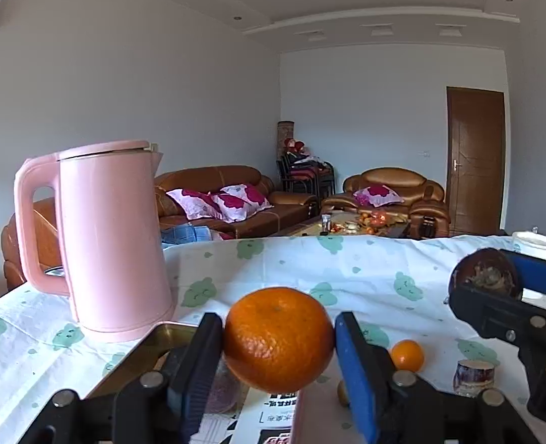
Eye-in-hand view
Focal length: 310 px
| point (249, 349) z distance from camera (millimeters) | 104 |
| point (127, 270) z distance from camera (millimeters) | 319 |
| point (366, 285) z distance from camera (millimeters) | 449 |
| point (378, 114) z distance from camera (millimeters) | 4103 |
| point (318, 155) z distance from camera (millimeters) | 4639 |
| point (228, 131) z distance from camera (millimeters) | 3780 |
